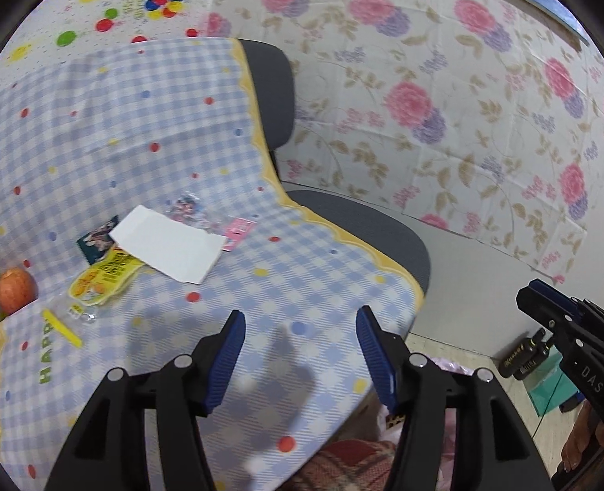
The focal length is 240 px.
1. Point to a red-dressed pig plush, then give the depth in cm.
Not in the image.
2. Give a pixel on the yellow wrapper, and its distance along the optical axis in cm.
column 105, row 279, 21 cm
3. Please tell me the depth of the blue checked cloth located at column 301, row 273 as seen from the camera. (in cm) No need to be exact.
28 cm.
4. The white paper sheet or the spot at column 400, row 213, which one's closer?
The white paper sheet.
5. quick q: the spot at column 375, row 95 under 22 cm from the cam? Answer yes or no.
No.
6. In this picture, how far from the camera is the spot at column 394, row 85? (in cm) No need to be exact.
44 cm.
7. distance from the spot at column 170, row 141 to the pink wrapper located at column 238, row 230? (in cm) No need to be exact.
19 cm.
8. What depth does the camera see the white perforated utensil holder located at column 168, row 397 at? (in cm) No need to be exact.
Can't see any white perforated utensil holder.
